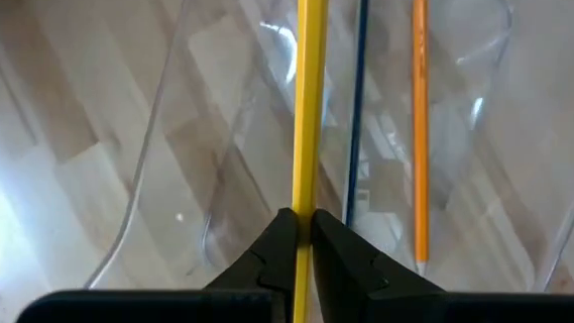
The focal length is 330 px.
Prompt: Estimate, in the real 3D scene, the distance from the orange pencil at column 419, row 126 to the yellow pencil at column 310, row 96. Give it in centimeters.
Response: Best guess: 13.6 cm.

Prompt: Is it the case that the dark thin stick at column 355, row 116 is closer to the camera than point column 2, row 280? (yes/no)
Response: yes

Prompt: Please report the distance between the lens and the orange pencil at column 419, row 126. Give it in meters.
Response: 0.204 m, roughly.

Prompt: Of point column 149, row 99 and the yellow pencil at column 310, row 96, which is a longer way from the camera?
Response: It would be point column 149, row 99.

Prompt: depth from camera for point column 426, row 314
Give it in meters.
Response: Depth: 0.041 m.

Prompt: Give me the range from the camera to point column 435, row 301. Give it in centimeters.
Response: The camera is 3.9 cm from point column 435, row 301.

